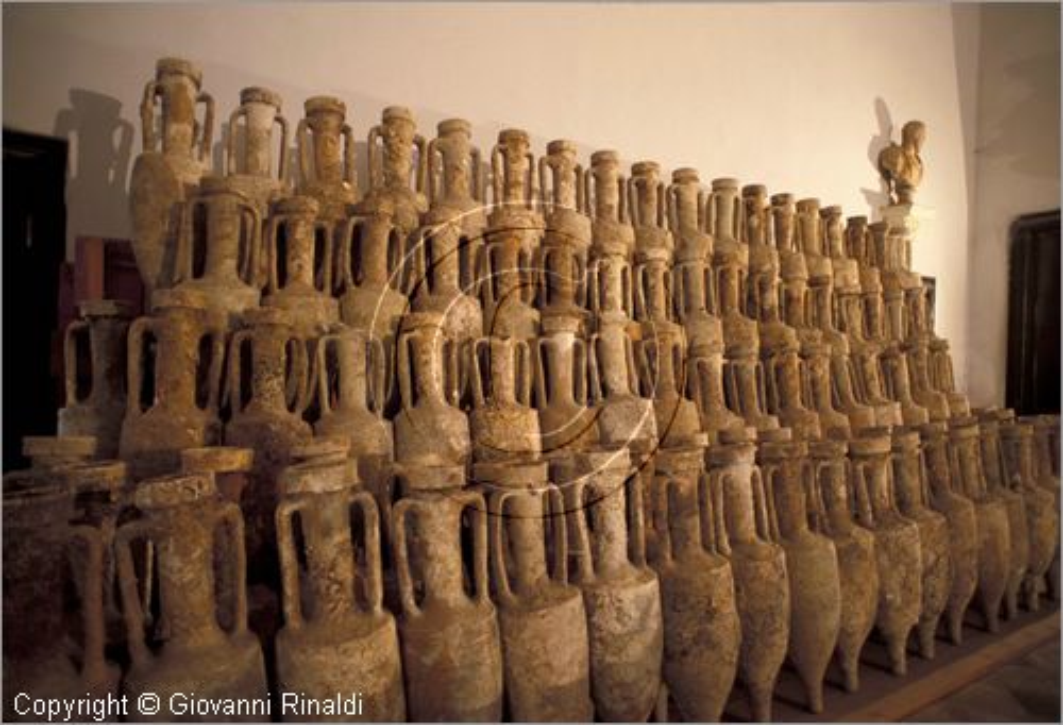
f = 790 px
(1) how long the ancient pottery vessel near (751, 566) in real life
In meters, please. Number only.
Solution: 1.03
